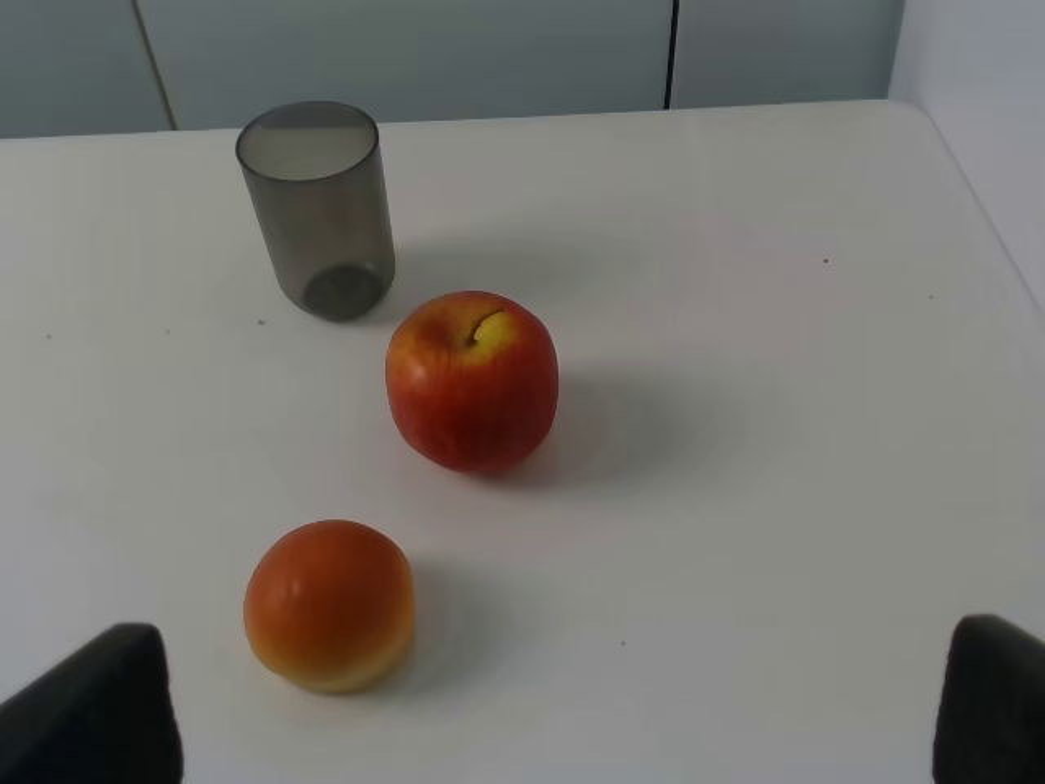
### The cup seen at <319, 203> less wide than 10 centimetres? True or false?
true

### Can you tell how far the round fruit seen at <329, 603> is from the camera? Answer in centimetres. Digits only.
36.2

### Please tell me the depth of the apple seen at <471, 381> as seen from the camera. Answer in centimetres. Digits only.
41.0

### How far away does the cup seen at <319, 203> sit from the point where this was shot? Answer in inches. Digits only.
18.4

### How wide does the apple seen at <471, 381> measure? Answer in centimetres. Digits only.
7.5

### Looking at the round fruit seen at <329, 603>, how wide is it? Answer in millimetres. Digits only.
65

